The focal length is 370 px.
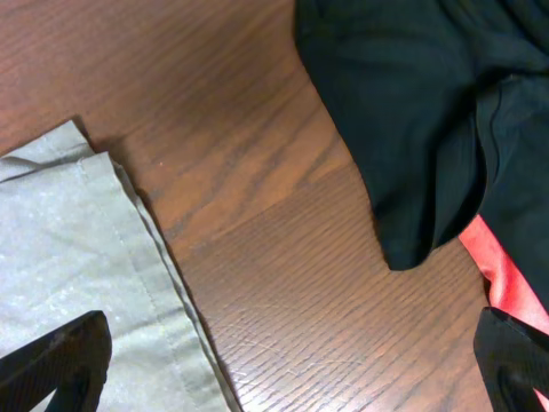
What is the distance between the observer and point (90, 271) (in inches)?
9.33

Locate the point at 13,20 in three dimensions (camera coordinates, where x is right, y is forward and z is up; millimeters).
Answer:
(-171, 247, 122)

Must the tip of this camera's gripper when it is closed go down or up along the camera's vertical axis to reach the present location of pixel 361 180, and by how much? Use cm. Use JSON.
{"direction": "up", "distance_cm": 5.2}

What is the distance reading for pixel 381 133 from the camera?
248mm

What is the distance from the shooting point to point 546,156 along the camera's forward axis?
0.834 feet

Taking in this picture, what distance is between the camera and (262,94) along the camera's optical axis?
0.828 ft

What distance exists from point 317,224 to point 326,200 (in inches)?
0.68

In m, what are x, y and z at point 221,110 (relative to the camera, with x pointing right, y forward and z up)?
(-0.035, 0.250, 0.064)

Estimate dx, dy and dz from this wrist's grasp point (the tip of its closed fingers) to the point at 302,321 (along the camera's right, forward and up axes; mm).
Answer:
(15, 147, -41)

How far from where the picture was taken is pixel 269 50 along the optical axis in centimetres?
25.5

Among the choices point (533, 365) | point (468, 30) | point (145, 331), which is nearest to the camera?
point (533, 365)

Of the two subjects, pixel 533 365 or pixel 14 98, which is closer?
pixel 533 365

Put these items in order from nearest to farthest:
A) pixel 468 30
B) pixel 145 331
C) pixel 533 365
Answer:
pixel 533 365, pixel 145 331, pixel 468 30

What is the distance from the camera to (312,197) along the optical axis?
249mm

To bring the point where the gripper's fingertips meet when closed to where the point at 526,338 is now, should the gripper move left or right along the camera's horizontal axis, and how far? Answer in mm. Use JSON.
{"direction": "right", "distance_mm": 49}

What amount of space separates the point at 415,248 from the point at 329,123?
0.102 meters

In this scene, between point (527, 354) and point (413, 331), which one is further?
point (413, 331)

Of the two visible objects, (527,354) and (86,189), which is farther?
(86,189)

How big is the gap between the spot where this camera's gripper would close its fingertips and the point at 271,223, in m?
0.153

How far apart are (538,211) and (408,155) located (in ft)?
0.329

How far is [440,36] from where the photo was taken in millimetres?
255

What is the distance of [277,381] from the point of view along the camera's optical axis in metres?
0.238

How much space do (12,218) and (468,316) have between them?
305 millimetres

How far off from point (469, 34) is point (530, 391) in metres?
0.255

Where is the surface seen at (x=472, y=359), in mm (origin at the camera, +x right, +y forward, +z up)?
(135, 246, -105)

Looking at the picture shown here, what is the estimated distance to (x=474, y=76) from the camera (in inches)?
10.04

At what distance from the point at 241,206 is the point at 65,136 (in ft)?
0.398
